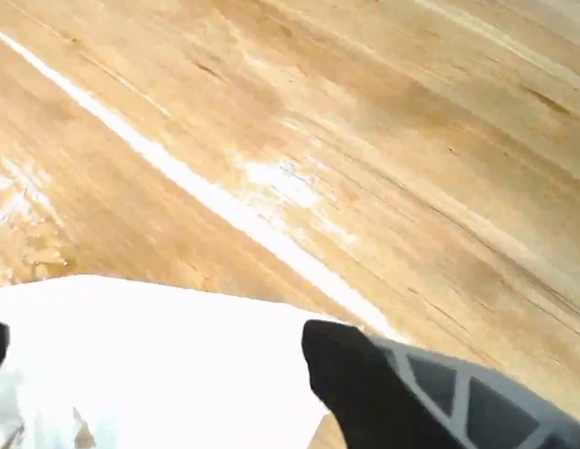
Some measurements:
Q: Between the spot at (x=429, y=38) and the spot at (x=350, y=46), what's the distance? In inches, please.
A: roughly 2.6 inches
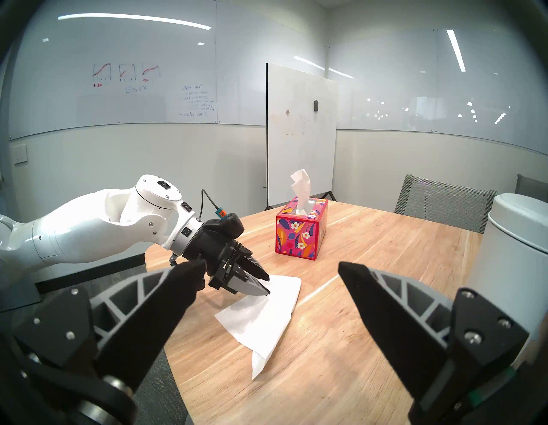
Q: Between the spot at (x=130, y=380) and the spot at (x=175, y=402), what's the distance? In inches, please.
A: roughly 47.0 inches
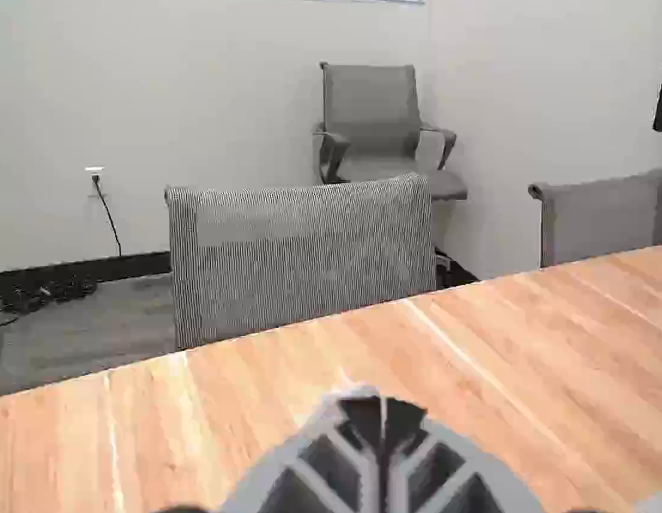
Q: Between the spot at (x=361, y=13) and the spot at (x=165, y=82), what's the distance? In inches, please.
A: roughly 34.8 inches
